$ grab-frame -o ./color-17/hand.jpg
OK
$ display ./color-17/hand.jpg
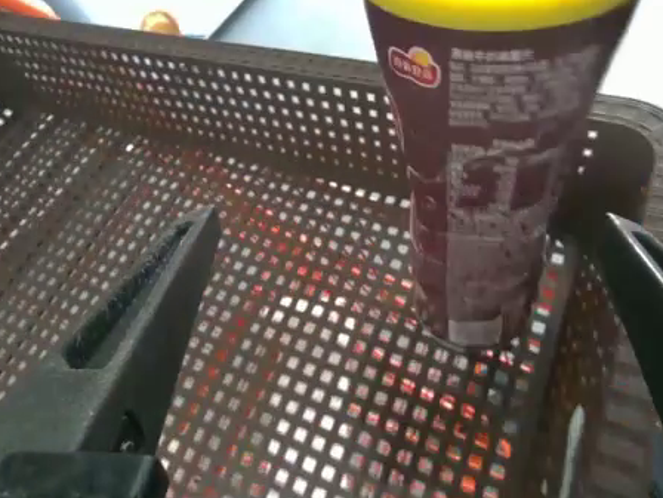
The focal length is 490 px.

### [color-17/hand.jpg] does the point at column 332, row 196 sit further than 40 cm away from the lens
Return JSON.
{"value": false}

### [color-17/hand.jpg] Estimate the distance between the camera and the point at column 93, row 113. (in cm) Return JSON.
{"value_cm": 37.5}

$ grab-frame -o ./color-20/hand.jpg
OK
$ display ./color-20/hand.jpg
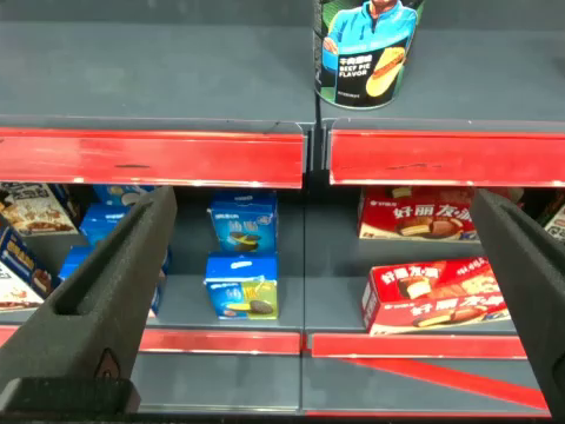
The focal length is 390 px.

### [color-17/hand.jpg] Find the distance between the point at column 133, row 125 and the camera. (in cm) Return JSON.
{"value_cm": 36.6}

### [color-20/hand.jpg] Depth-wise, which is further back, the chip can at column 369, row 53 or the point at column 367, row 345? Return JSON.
{"value": "point at column 367, row 345"}

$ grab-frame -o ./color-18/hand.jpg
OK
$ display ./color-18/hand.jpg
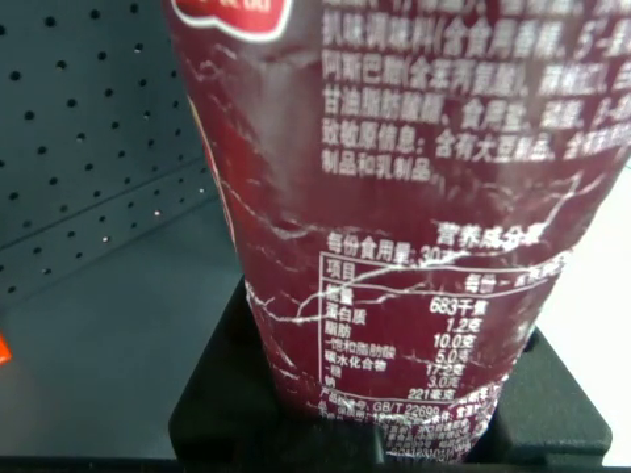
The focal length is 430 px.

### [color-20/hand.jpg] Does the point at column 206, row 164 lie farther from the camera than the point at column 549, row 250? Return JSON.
{"value": true}

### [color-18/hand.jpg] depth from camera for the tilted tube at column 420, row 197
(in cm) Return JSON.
{"value_cm": 4.0}

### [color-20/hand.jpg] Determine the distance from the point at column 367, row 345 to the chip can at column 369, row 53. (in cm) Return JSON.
{"value_cm": 46.8}

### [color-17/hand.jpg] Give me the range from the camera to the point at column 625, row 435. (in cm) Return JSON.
{"value_cm": 14.9}

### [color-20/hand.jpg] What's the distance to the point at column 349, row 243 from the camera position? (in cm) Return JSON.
{"value_cm": 68.7}

